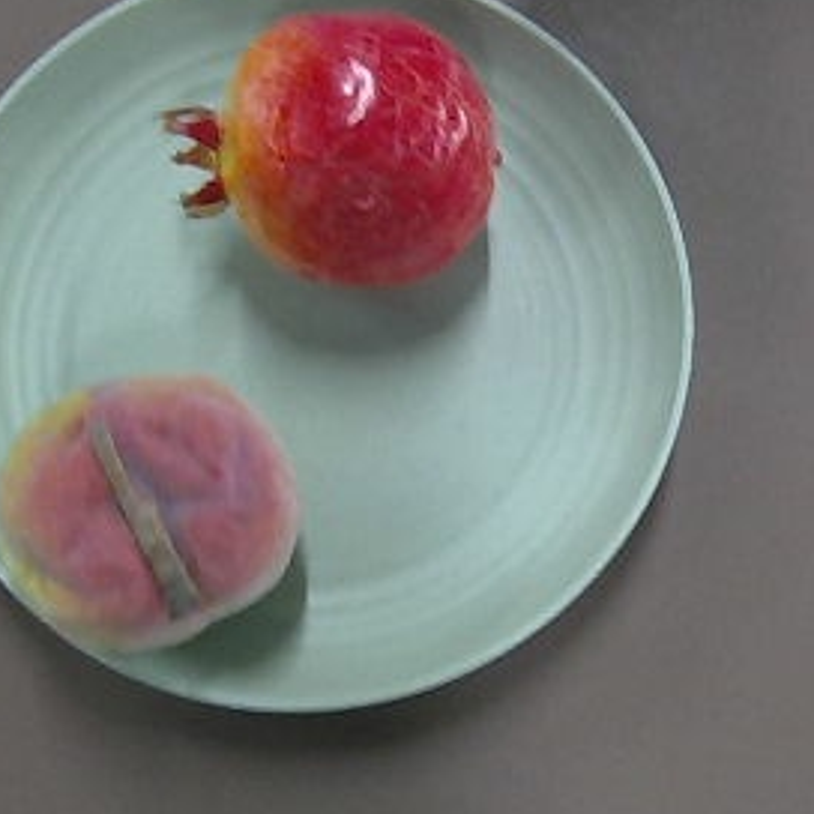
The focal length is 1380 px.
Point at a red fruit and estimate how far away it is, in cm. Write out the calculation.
Location: (351, 154)
Edges: (330, 13), (330, 279)
Apparent span = 279 - 13 = 266 px
True span ≈ 7.2 cm
Distance = focal length · true span / apparent span = 1380 · 7.2 / 266 = 37.4 cm
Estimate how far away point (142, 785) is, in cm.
42.0
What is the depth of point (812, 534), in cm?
42.3
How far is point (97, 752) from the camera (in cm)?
42.1
